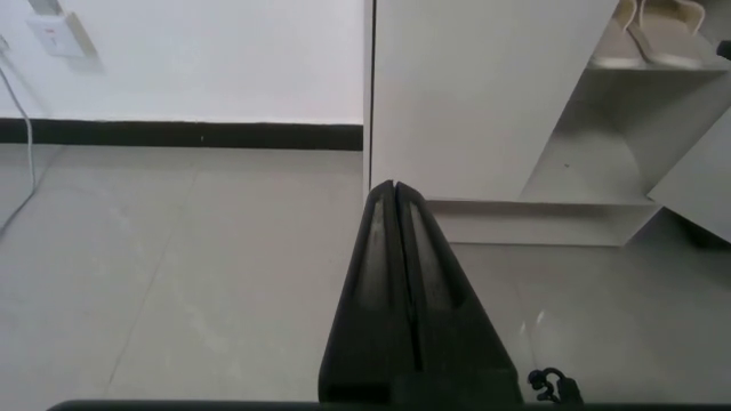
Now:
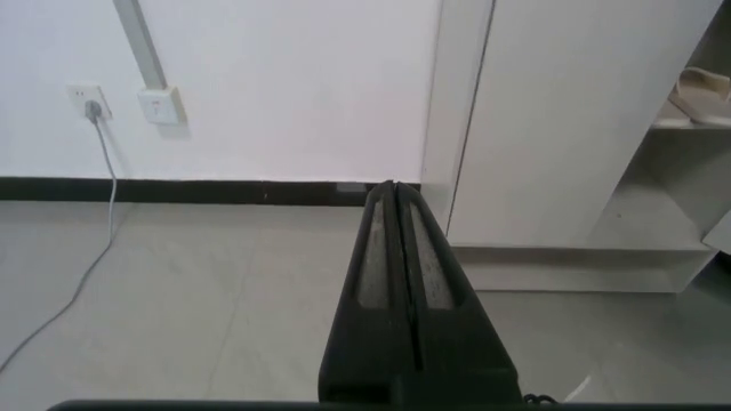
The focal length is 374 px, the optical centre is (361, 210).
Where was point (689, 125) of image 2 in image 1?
[640, 65]
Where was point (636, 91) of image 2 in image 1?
[566, 24]
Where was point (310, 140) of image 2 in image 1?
[237, 77]
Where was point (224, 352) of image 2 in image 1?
[143, 302]
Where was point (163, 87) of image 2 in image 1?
[57, 12]
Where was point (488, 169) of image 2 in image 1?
[401, 115]
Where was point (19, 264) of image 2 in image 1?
out of view
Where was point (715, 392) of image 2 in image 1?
[634, 346]
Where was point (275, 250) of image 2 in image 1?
[206, 197]
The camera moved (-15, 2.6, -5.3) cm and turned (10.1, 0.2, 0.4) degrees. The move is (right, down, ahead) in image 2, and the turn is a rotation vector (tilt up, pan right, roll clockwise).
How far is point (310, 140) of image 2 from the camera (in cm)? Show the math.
Match in image 1: (237, 77)
Lens distortion: small
Corrected for the turn = (237, 77) rotated by (-10.1, -0.2, -0.4) degrees = (240, 148)
Shift in x = 240 - 310 = -70 px
Pixels from centre = 240 - 361 = -121 px
Depth = (focal length * move right - pixels from centre * move ahead) / shift = (374 * (-15) - (-121) * (-5.3)) / (-70) = (-5610 - 641.3) / (-70) = -6251.3 / (-70) = 89.3 cm
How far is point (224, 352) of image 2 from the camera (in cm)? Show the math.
Match in image 1: (143, 302)
Lens distortion: small
Corrected for the turn = (143, 302) rotated by (-10.1, -0.2, -0.4) degrees = (128, 378)
Shift in x = 128 - 224 = -96 px
Pixels from centre = 128 - 361 = -233 px
Depth = (focal length * move right - pixels from centre * move ahead) / shift = (374 * (-15) - (-233) * (-5.3)) / (-96) = (-5610 - 1234.9) / (-96) = -6844.9 / (-96) = 71.3 cm
